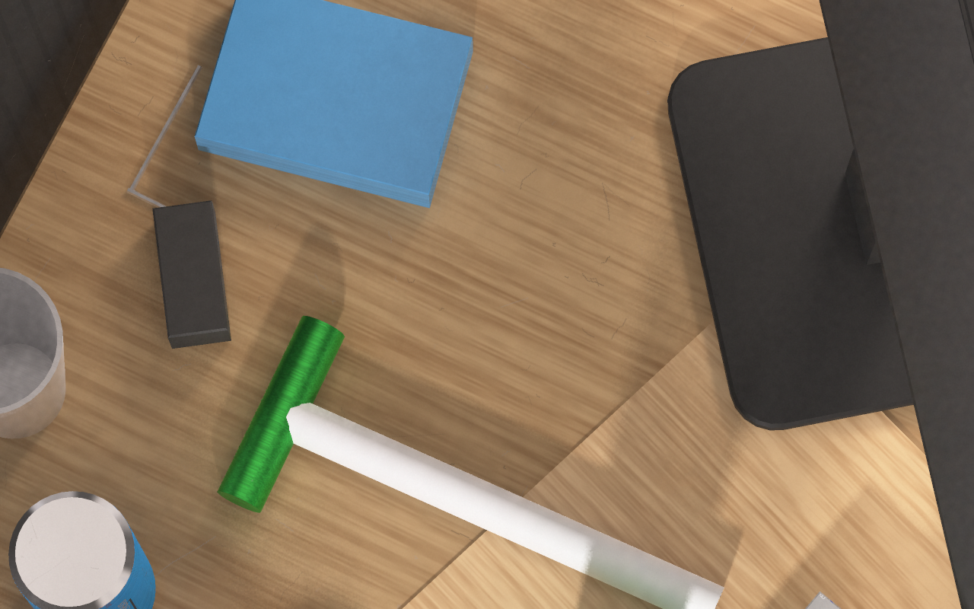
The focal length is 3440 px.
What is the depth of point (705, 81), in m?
1.98
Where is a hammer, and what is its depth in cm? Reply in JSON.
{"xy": [431, 480], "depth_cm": 190.1}
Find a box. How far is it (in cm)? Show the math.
Position in the image: (335, 96)
Edge pixels: (216, 64), (452, 123)
Size in the image = sqrt((452 - 216)**2 + (123 - 64)**2) = 243 px
Physical size ~ 13.9 cm
Depth = focal length * physical size / size in the image = 3440 * 13.9 / 243 = 196.8 cm
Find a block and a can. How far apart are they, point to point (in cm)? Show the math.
Block: pixel (191, 274), depth ~ 193.1 cm
Can: pixel (79, 556), depth ~ 179.5 cm
Offset in the image plane ~ 15.5 cm
Depth offset = 193.1 - 179.5 = 13.6 cm
Straight-line distance = sqrt(offset in the image plane**2 + depth offset**2) = sqrt(15.5**2 + 13.6**2) = 20.6 cm
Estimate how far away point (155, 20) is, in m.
2.00
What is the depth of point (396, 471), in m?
1.90
